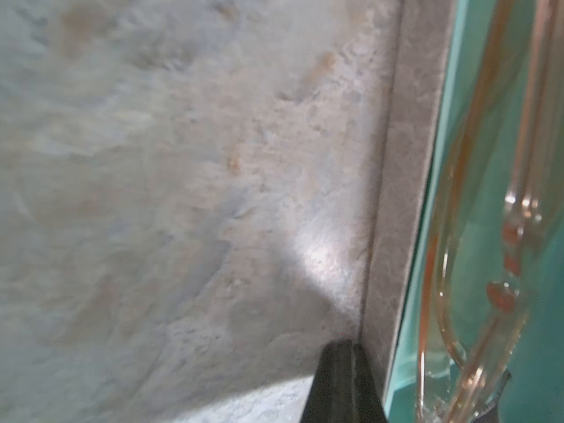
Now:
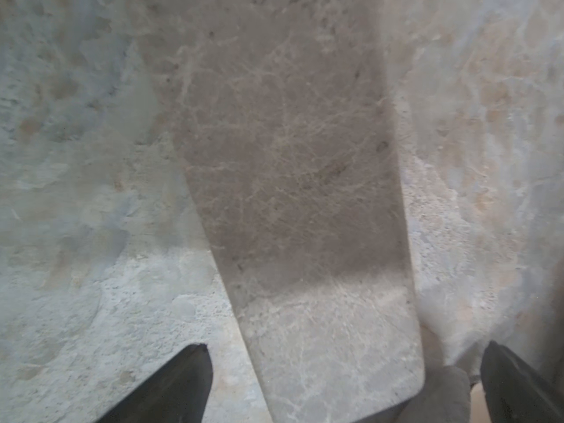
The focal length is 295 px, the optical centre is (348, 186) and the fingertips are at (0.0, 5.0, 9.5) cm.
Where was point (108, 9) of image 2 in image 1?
out of view
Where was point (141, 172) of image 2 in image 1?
[274, 147]
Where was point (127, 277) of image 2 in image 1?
[210, 316]
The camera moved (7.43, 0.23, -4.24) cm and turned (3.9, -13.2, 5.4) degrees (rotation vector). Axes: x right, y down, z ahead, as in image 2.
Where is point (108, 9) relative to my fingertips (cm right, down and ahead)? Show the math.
Match in image 1: out of view, so can't triangulate
Depth ≈ 9.4 cm
Right of the camera ≈ -7.6 cm
Down from the camera ≈ -5.3 cm
Offset = (right, down, depth) − fingertips = (-7.6, -5.3, 9.4) − (0.0, 5.0, 9.5) = (-7.6, -10.3, -0.1) cm
If I closed now, would that point be between the fingertips? no
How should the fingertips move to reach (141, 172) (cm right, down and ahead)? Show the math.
Match in image 1: (274, 147)
Lens distortion: small
Corrected for the turn = (274, 147) rotated by (-3.9, 13.2, -5.4) degrees = (341, 172)
Shift in x = 341 − 141 = 200 px
Pixels from centre = 341 − 348 = -7 px
Depth = (focal length × move right − pixels from centre × move ahead) ÷ shift = (295 × 7.43 − (-7) × (-4.24)) ÷ 200 = (2191.85 − 29.68) ÷ 200 = 2162.17 ÷ 200 = 10.8 cm
Right of the camera = (x − centre x) × depth ÷ focal length = (141 − 348) × 10.8 ÷ 295 = -7.6 cm
Down from the camera = (y − centre y) × depth ÷ focal length = (172 − 186) × 10.8 ÷ 295 = -0.5 cm
Offset = (right, down, depth) − fingertips = (-7.6, -0.5, 10.8) − (0.0, 5.0, 9.5) = (-7.6, -5.5, 1.3) cm
If I closed now, would that point be between the fingertips? no
